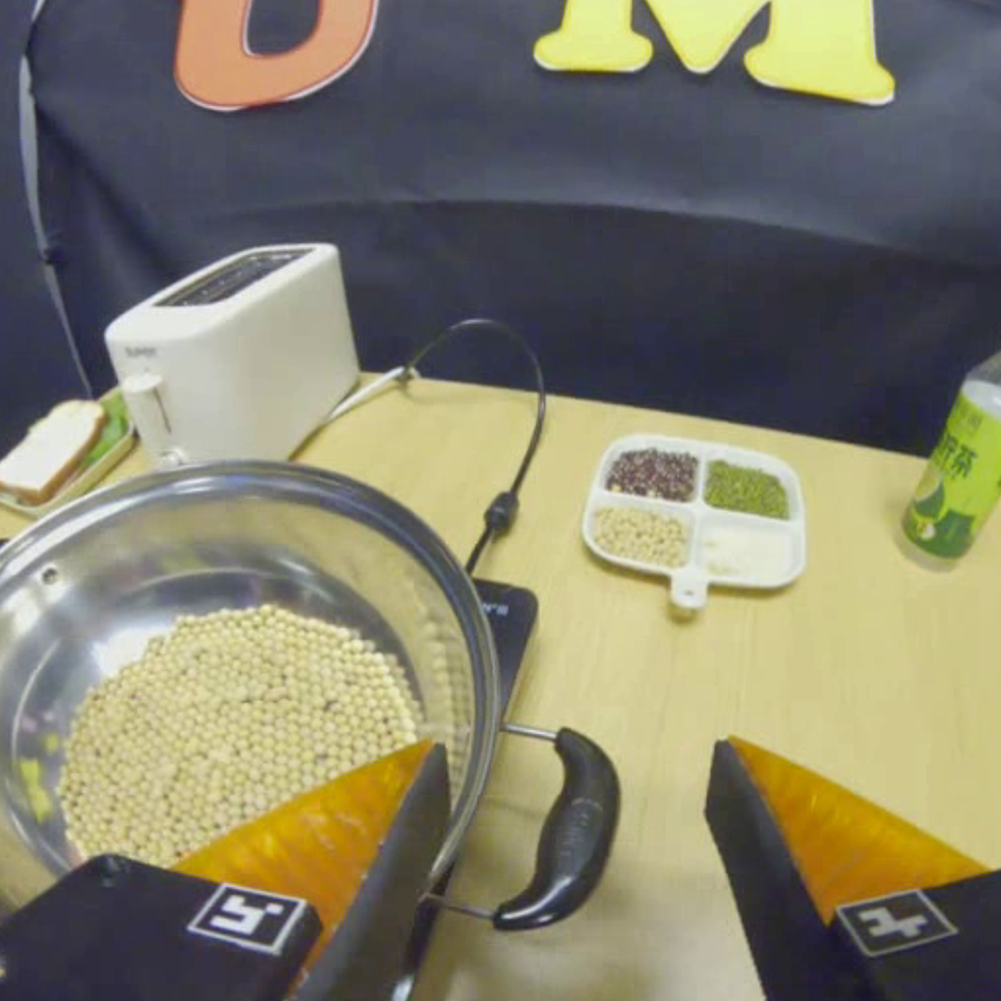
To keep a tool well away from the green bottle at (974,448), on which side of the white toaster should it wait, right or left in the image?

left

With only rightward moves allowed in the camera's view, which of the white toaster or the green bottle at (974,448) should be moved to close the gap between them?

the white toaster

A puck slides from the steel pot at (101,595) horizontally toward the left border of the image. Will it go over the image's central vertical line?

no

